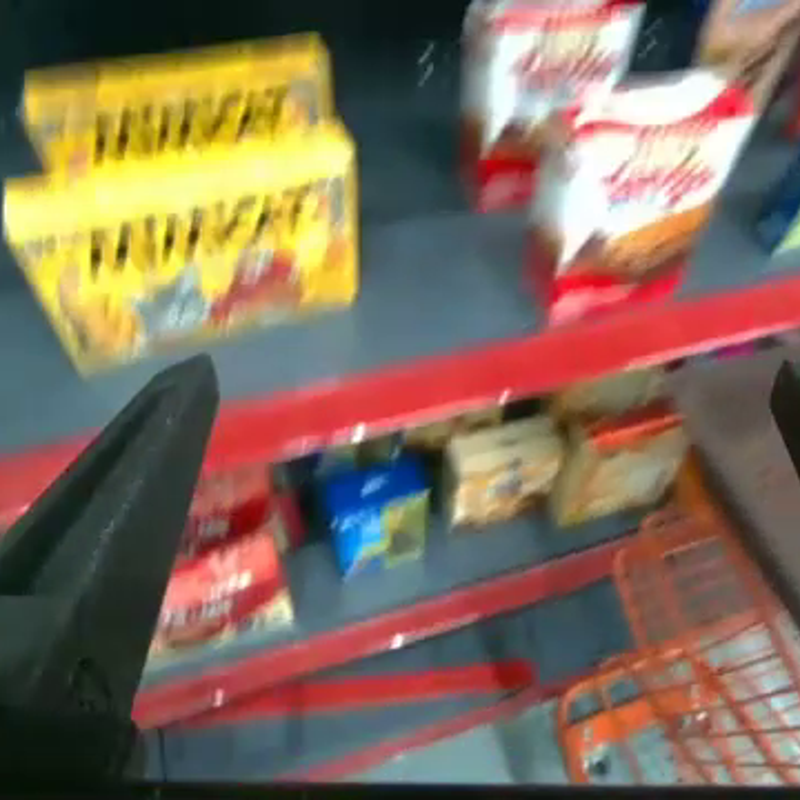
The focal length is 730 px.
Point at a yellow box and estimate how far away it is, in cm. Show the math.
Pixel: (176, 247)
Edges: (30, 278), (353, 221)
Size in pixels = √((353 − 30)² + (278 − 221)²) = 328 px
True size ≈ 17.5 cm
Depth = focal length × true size ÷ size in pixels = 730 × 17.5 ÷ 328 = 38.9 cm
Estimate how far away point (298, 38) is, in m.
0.585
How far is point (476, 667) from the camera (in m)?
1.174
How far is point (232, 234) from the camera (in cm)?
40.1
